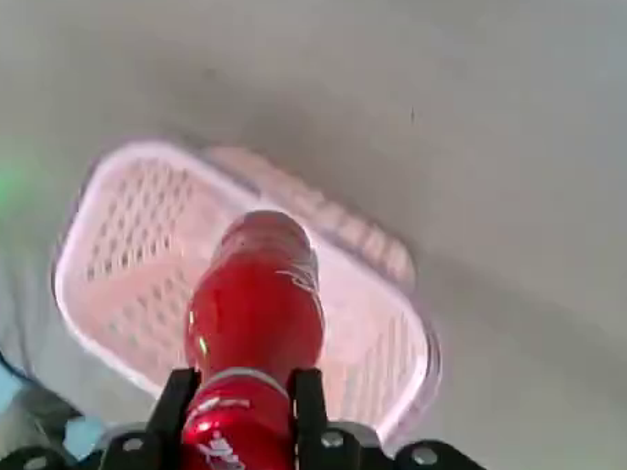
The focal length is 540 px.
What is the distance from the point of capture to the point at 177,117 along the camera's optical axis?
548 millimetres

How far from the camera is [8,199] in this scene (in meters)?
0.654

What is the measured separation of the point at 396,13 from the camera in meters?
0.455

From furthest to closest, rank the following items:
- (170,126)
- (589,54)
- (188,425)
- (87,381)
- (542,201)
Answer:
(87,381)
(170,126)
(542,201)
(589,54)
(188,425)

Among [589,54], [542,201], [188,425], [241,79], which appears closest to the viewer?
[188,425]

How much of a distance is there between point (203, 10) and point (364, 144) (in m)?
0.204

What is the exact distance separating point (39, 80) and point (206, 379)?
1.851ft

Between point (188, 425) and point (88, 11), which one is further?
point (88, 11)

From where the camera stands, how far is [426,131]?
1.582ft

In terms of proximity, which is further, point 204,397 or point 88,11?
point 88,11

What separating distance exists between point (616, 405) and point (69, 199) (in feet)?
2.022

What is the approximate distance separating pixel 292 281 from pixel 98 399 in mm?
640

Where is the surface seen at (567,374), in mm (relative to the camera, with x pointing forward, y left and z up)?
(521, -236, -130)

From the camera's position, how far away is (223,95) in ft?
1.722

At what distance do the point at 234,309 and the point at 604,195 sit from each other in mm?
400

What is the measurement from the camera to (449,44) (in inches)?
17.82

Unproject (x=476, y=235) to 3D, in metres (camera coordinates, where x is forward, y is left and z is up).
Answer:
(0.500, -0.148, 0.001)

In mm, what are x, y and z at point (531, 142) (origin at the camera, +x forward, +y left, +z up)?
(461, -185, 79)

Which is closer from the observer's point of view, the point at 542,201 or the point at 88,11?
the point at 542,201

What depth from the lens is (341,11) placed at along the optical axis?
1.533ft

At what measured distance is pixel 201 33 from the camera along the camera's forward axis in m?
0.510

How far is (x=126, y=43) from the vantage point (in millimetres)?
536

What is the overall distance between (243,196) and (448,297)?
0.842 feet
